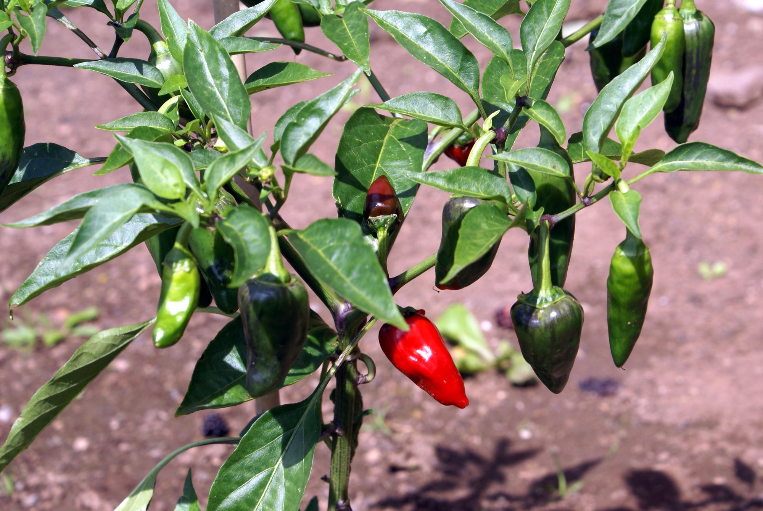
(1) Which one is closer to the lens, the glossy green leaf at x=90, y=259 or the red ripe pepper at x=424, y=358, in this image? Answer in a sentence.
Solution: It's the glossy green leaf.
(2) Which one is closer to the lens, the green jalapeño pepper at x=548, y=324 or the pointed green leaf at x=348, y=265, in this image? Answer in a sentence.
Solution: It's the pointed green leaf.
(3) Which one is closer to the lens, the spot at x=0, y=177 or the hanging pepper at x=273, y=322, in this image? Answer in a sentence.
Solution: It's the hanging pepper at x=273, y=322.
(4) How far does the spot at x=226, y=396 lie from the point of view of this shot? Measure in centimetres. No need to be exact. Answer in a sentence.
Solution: That's 58cm.
